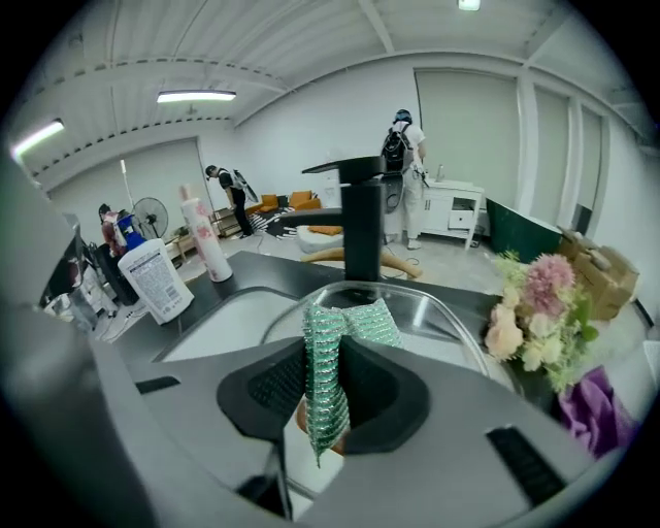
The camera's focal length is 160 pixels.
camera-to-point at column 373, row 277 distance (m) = 0.20
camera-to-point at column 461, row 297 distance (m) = 0.18
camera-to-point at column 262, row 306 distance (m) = 0.25
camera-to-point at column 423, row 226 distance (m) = 1.82
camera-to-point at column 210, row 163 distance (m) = 2.73
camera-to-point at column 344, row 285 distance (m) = 0.21
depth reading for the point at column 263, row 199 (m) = 3.41
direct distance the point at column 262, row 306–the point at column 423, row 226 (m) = 2.12
